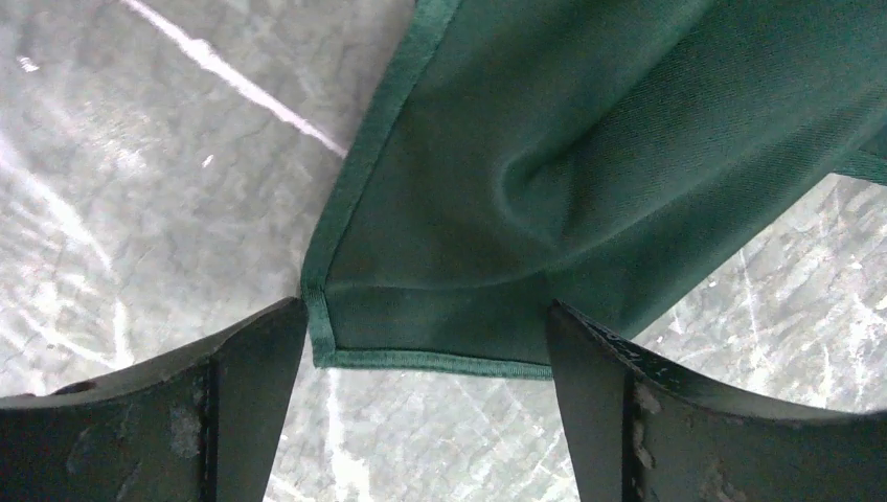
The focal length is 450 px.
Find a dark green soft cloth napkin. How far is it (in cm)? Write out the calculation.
Position in the image: (595, 135)
Edge pixels: (335, 188), (809, 188)
Span in pixels = 809 - 335 = 474 px
Physical span ≈ 14.6 cm
Distance from the camera = focal length × physical span / span in pixels = 450 × 14.6 / 474 = 13.9 cm
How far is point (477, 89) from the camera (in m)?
0.122
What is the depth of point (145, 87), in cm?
11.6
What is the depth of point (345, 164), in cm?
13.0
